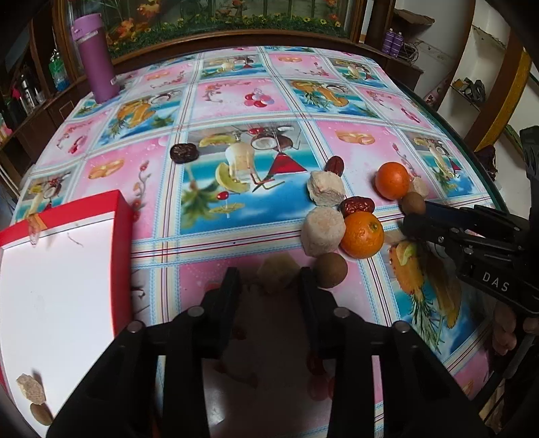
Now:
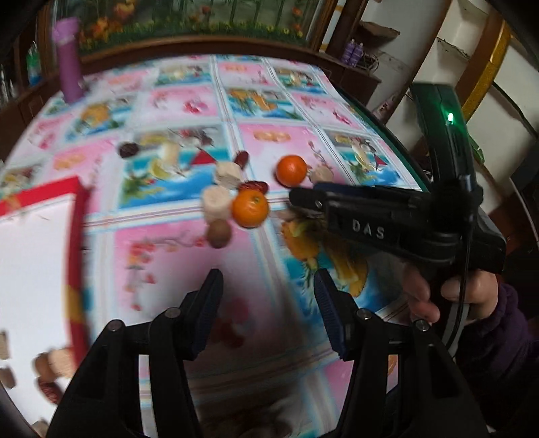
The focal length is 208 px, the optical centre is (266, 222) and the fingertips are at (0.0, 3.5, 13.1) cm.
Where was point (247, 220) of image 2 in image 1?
[363, 251]
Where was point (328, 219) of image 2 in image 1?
[460, 265]
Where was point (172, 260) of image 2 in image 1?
[270, 308]
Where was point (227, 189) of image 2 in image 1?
[338, 212]
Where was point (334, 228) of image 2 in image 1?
[464, 276]
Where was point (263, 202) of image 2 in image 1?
[380, 230]
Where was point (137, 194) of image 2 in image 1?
[205, 213]
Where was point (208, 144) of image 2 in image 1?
[287, 145]
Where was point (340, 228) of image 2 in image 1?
[470, 277]
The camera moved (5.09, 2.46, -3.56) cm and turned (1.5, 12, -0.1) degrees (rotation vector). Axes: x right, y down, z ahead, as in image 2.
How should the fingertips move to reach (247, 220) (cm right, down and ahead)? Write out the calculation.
In image 1: (363, 251)
Lens distortion: too large to triangulate
Depth ≈ 16.7 cm
Right of the camera = (x - centre x) × depth / focal length = (247 - 266) × 16.7 / 208 = -1.5 cm
Down from the camera = (y - centre y) × depth / focal length = (220 - 222) × 16.7 / 208 = -0.2 cm
Offset = (right, down, depth) - fingertips = (-1.5, -0.2, 16.7) - (0.0, 3.5, 13.1) = (-1.5, -3.7, 3.6) cm
Between the fingers? no
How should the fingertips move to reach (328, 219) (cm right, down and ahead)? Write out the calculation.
In image 1: (460, 265)
Lens distortion: too large to triangulate
Depth ≈ 12.1 cm
Right of the camera = (x - centre x) × depth / focal length = (328 - 266) × 12.1 / 208 = 3.6 cm
Down from the camera = (y - centre y) × depth / focal length = (219 - 222) × 12.1 / 208 = -0.2 cm
Offset = (right, down, depth) - fingertips = (3.6, -0.2, 12.1) - (0.0, 3.5, 13.1) = (3.6, -3.7, -1.0) cm
Between the fingers? no
